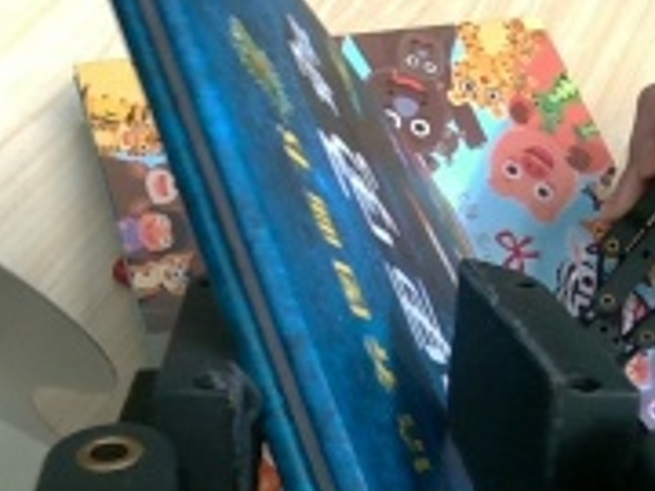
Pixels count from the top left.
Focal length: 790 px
Query: How far does pixel <92, 1> lie from the point of view of this shot? (Unit: mm) Reply in plain English.
Result: Pixel <92, 1> lies at roughly 401 mm from the camera.
Query: Does pixel <562, 456> fall at a range of less than 130 mm from the camera? Write 1 for yes and 0 for no.
Result: 1
Query: In this picture, how far from the camera is pixel <41, 30>? (Unit: mm) Reply in plain English.
Result: From the lens, pixel <41, 30> is about 385 mm away.
Query: quick check: pixel <201, 347> or pixel <474, 23> closer to cam? Reply in plain English.
Result: Looking at pixel <201, 347> and pixel <474, 23>, what sits nearer the lens is pixel <201, 347>.
Query: Can you tell how far pixel <420, 20> is from the camera? (Unit: mm) Reply in plain English.
Result: The image puts pixel <420, 20> at a depth of 465 mm.
Query: Camera distance of pixel <587, 9>? (Unit: mm) Reply in plain English.
Result: Seen from the camera, pixel <587, 9> lies at a depth of 511 mm.
